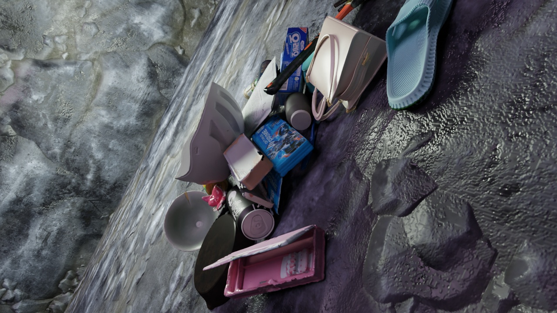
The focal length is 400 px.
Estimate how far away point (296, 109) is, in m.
0.87
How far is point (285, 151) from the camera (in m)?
0.88
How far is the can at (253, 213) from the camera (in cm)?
87.9
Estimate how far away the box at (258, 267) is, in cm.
70.5
